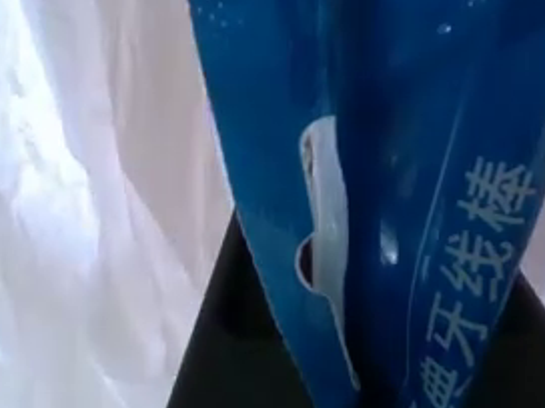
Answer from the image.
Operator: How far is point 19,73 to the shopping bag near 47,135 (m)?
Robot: The Euclidean distance from point 19,73 to the shopping bag near 47,135 measures 0.018 metres.
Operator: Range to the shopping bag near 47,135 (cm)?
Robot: The shopping bag near 47,135 is at a depth of 17.6 centimetres.
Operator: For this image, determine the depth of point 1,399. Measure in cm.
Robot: Measured from the camera, point 1,399 is 19.7 centimetres away.
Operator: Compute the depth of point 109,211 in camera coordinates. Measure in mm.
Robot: From where the picture was taken, point 109,211 is about 195 millimetres away.
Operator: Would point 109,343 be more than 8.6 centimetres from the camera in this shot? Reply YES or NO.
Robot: YES
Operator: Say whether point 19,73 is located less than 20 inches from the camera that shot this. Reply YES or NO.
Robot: YES
